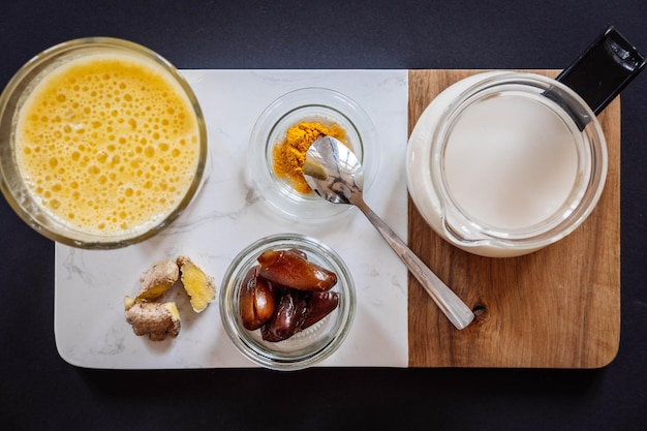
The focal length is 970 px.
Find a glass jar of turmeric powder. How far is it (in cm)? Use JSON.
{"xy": [297, 139], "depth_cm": 56.7}
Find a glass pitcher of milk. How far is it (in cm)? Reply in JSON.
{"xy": [517, 151], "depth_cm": 52.7}
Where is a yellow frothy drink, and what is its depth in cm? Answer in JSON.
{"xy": [109, 144], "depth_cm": 51.6}
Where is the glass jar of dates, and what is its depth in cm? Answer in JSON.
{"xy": [290, 299], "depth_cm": 53.9}
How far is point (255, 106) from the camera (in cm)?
57.8
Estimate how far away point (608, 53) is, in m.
0.516
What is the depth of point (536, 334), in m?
0.583
